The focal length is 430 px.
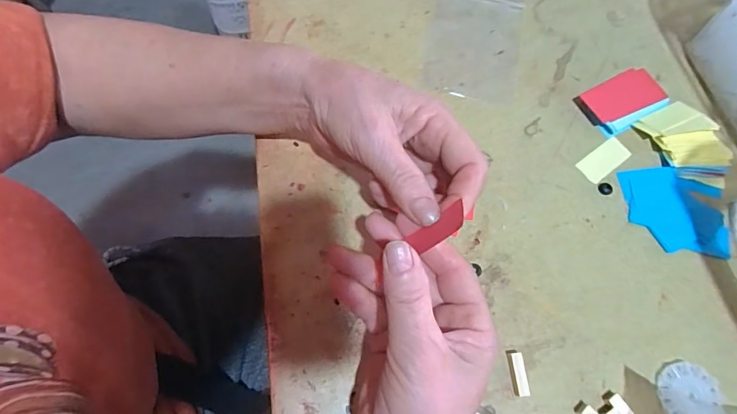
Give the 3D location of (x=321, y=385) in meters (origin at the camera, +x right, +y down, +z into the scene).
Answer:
(-0.030, 0.113, 0.275)

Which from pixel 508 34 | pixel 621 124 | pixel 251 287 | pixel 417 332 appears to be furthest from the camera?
pixel 251 287

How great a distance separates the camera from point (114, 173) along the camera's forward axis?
3.712ft

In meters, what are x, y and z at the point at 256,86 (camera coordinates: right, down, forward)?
(-0.072, -0.077, 0.277)

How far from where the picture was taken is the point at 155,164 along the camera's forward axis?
1158mm

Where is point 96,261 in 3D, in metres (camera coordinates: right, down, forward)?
(-0.192, 0.039, 0.306)

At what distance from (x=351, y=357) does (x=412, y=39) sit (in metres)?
0.27

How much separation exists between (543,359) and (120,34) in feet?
1.18

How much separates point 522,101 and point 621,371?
0.22 m

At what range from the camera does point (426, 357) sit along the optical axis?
202mm

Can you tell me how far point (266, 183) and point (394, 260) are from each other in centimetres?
14.8

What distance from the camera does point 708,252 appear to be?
320 millimetres

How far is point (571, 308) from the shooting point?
0.30 m

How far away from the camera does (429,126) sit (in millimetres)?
251

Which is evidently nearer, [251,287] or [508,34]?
[508,34]

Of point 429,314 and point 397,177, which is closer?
point 429,314

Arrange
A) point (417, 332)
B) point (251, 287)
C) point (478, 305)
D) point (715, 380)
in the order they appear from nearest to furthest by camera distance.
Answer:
point (417, 332) < point (478, 305) < point (715, 380) < point (251, 287)

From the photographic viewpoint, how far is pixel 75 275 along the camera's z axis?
281mm

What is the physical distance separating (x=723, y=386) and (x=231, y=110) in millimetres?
377

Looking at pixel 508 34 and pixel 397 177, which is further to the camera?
pixel 508 34

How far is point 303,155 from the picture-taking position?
13.08 inches

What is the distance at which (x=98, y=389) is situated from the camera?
271mm
